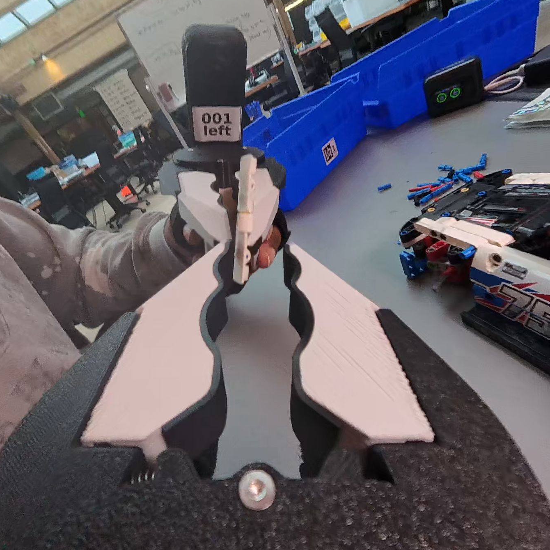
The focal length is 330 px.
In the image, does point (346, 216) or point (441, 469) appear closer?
point (441, 469)

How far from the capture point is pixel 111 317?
435mm

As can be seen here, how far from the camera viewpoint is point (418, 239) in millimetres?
266

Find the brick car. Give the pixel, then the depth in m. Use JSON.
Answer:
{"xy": [549, 288], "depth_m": 0.164}

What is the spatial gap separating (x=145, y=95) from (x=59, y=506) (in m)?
2.69

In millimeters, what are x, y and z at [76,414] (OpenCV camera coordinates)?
(-40, 28, 65)

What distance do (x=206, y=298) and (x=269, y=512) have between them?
0.195 feet

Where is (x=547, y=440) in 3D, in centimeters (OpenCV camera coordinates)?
(12.1, 7.4, 15.3)

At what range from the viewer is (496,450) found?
0.06 metres

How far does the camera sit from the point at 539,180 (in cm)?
23.3

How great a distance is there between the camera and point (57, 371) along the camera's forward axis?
10.87 inches

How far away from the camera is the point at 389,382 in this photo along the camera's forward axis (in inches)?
2.95

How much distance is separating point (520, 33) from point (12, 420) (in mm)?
832

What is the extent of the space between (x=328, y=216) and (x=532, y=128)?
0.24m

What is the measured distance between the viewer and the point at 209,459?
21.3cm

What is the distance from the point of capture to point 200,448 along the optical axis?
7.3cm

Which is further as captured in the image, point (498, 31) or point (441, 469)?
point (498, 31)

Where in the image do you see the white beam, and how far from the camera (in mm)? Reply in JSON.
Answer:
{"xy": [244, 220], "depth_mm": 149}
